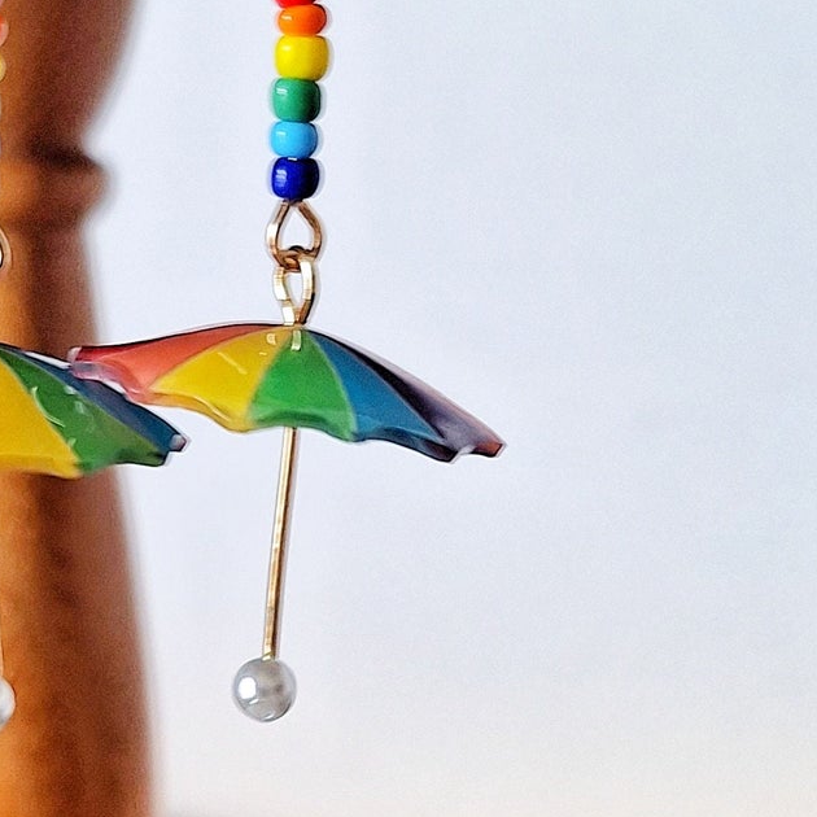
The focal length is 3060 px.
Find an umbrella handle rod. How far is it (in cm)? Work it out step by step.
Location: (280, 538)
Edge pixels: (269, 655), (292, 427)
Size in pixels = √((292 - 269)² + (655 - 427)²) = 229 px
Physical size ≈ 1.3 cm
Distance from the camera = focal length × physical size / size in pixels = 3060 × 1.3 / 229 = 17.4 cm
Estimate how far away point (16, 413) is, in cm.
16.0
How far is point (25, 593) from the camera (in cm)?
20.4
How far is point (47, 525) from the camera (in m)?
0.204
